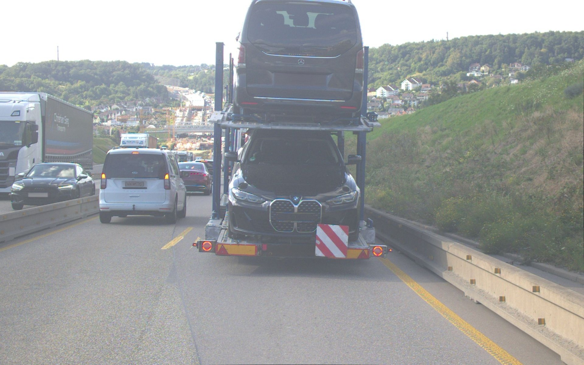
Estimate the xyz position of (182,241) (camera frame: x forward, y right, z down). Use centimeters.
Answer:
(1972, -204, 119)

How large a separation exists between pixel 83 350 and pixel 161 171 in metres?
15.6

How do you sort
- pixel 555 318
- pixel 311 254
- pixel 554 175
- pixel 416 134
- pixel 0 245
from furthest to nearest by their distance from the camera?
pixel 416 134
pixel 554 175
pixel 0 245
pixel 311 254
pixel 555 318

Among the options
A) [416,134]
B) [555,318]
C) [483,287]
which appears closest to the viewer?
[555,318]

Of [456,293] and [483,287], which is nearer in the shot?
[483,287]

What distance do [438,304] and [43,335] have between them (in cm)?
449

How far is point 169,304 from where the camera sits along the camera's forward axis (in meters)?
11.3

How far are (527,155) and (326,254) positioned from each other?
27.4 m

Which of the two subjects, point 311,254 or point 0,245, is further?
point 0,245

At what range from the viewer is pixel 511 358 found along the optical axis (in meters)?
8.35

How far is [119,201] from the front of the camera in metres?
24.0

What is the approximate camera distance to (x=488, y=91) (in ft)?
227

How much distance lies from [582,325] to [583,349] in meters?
0.21

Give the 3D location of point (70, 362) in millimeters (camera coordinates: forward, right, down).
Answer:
(8061, -1701, 1411)

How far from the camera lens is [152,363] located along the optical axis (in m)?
7.95

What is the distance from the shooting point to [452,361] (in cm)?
818

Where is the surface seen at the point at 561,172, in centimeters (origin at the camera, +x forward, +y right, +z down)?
(2868, 747, -19)

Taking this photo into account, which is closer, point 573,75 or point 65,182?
point 65,182

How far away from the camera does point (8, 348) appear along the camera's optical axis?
342 inches

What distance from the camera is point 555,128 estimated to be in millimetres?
39998

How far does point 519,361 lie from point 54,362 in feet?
11.9

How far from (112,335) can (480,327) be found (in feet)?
11.4

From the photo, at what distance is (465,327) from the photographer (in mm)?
9968
